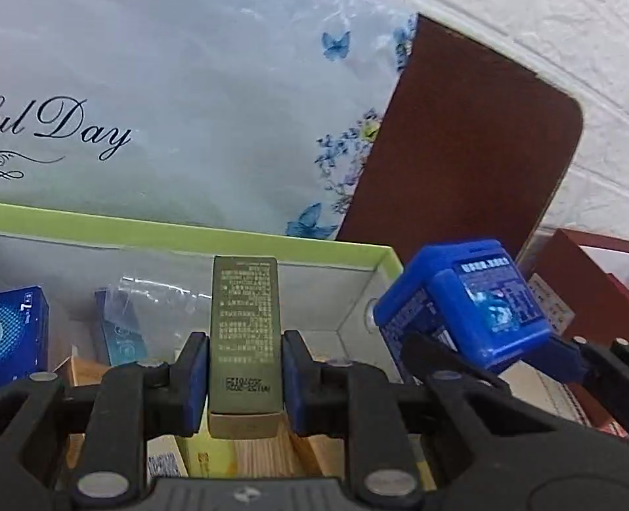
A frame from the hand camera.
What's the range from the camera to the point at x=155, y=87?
9.6 in

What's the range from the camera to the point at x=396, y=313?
8.4 in

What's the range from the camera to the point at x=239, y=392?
5.0 in

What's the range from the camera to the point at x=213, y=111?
10.4 in

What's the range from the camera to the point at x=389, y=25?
10.5 in

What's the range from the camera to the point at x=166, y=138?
10.4 in

